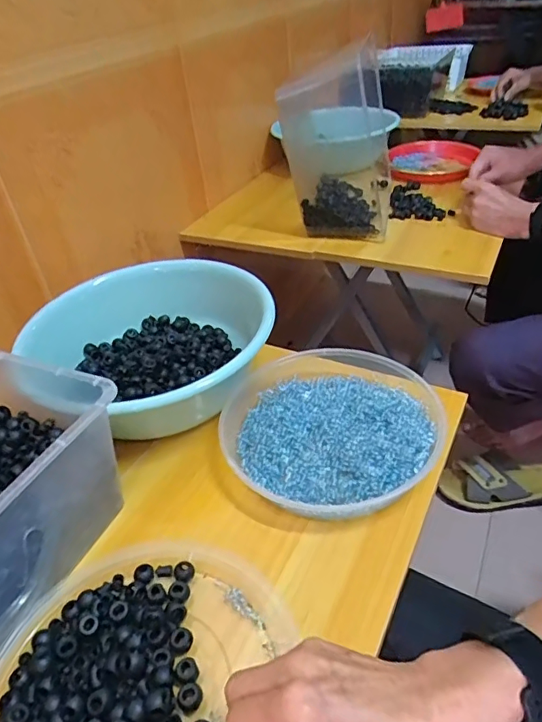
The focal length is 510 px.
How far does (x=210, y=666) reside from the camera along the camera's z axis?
0.385 meters

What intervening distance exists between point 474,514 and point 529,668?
31.39 inches

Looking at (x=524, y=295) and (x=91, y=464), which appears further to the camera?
(x=524, y=295)

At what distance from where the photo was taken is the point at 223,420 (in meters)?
0.560

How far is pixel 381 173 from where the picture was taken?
42.80 inches

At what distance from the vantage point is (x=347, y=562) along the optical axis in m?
0.447

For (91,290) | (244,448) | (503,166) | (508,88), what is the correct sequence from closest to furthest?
(244,448) < (91,290) < (503,166) < (508,88)

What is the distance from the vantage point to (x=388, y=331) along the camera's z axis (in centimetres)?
134.8

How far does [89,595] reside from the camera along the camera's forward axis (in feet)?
1.385

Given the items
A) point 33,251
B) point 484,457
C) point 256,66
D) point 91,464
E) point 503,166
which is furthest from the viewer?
point 256,66

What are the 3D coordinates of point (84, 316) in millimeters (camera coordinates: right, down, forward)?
(-244, -59, 665)

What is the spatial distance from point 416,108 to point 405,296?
49.4cm

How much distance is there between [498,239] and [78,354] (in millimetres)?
696

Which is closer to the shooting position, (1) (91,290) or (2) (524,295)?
(1) (91,290)

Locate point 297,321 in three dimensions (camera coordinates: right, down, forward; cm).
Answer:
(7.3, -10.8, 139.4)

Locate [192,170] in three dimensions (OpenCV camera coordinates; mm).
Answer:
(-154, -373, 993)

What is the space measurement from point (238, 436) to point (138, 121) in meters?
0.589

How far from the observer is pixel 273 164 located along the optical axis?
3.816ft

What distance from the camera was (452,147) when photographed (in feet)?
3.641

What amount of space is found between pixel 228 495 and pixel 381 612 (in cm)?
17.8

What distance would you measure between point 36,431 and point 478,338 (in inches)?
24.70

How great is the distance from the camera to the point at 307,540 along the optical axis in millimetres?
457

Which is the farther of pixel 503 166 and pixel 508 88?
pixel 508 88
